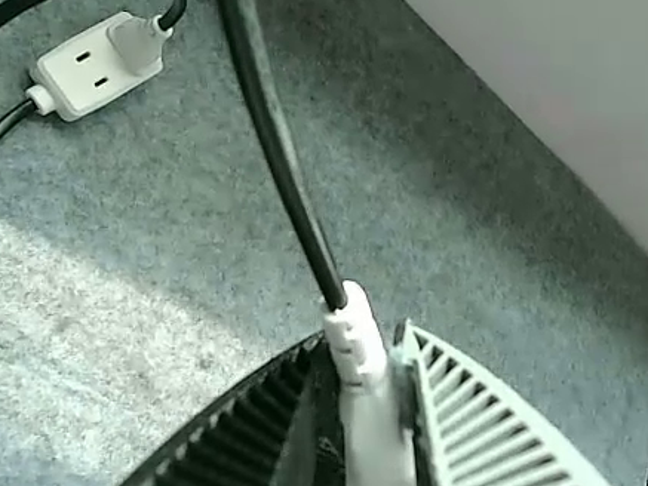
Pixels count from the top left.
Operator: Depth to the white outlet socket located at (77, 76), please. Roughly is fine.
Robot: Around 30 cm.
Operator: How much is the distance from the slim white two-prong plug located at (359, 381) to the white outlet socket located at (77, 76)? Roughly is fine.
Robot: Around 23 cm.
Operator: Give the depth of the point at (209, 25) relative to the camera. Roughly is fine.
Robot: Around 36 cm.
